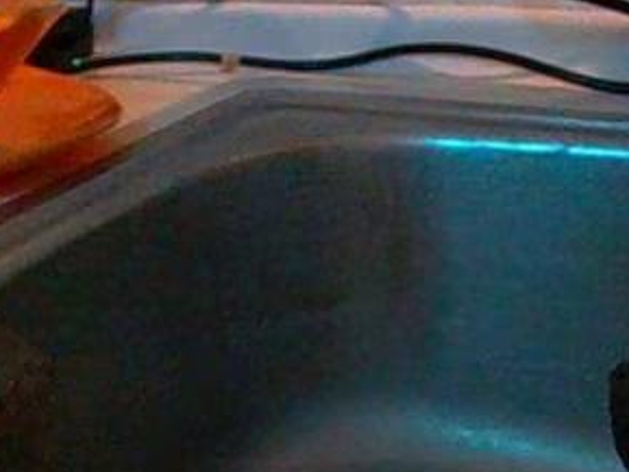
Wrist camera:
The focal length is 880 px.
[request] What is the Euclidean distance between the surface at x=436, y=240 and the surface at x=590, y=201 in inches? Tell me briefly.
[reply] roughly 2.8 inches
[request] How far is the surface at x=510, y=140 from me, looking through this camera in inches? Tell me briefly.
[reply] Maybe 15.7 inches.
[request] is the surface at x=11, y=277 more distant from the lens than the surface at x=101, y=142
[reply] No
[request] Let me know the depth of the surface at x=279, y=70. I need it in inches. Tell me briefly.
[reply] I'd estimate 20.3 inches.
